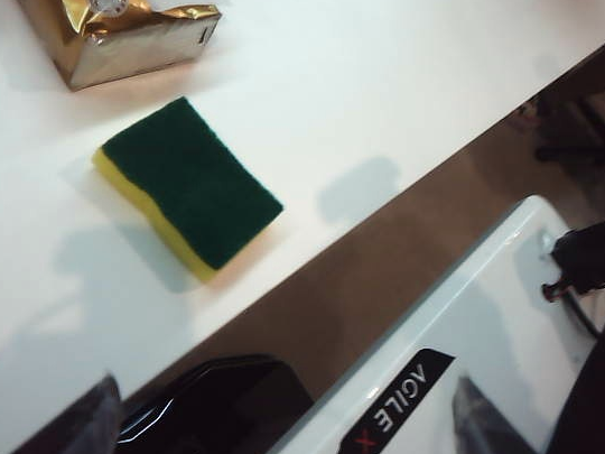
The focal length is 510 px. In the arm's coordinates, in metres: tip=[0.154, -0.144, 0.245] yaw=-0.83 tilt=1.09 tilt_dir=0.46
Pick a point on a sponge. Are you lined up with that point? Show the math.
Sponge: pixel (167, 161)
Going straight down, the gripper lands at: (107, 446)
Error right in the image ~ -0.006 m, ignoring height (the point only appears right of the landing spot because of the viewpoint)
Error up in the image ~ 0.156 m
Image right, in the arm's axes = (cos(yaw), sin(yaw)) = (cos(-0.83), sin(-0.83)) = (0.675, -0.738)
Image up, in the arm's axes = (-sin(yaw), cos(yaw)) = (0.738, 0.675)
Move = error right * image right + error up * image up = -0.006 * (0.675, -0.738) + 0.156 * (0.738, 0.675) = (0.111, 0.110) m
Target = tip + move = (0.154, -0.144) + (0.111, 0.110) = (0.265, -0.034) m
Distance to move = sqrt(0.111**2 + 0.110**2) = 0.156 m
Lined up (within 0.02 m)? 0.156 >= 0.02, so no
